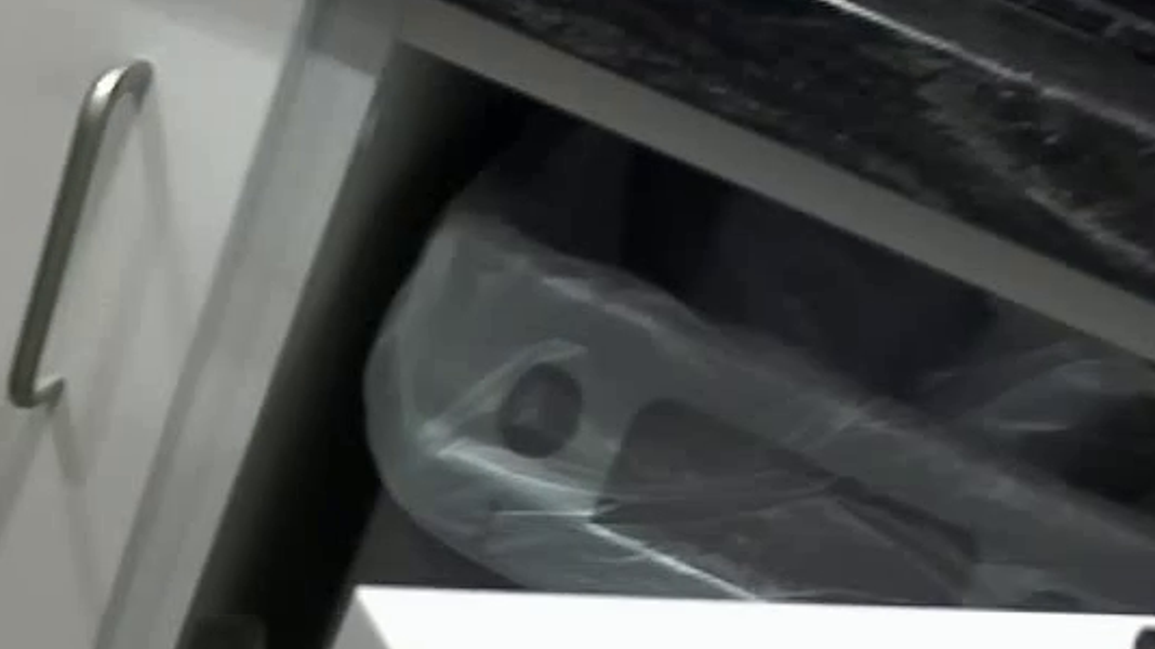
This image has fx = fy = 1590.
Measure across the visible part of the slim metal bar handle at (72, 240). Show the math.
Real size ≈ 10.9 cm
Endpoints: (26, 407), (123, 64)
Size in the image = √((123 − 26)² + (407 − 64)²) = 356 px
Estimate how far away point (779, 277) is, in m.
0.49
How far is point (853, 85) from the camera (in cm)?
40.9
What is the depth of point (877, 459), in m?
0.49
